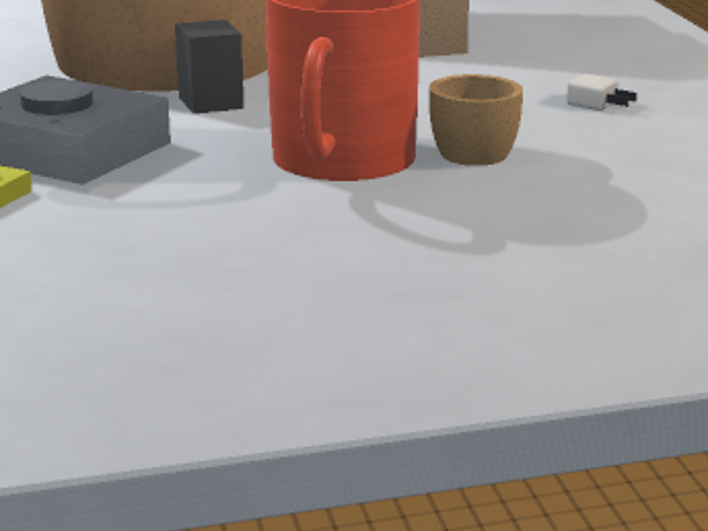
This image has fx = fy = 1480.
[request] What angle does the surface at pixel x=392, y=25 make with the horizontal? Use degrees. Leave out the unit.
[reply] 90
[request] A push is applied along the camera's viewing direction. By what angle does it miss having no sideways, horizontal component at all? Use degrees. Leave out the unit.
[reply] 66
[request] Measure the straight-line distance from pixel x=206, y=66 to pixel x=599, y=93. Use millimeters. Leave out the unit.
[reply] 257
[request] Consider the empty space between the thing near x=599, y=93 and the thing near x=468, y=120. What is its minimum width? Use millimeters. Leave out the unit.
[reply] 93
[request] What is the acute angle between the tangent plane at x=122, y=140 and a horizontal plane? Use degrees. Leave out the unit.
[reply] 90
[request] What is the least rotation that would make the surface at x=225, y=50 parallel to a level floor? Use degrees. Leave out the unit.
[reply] 90
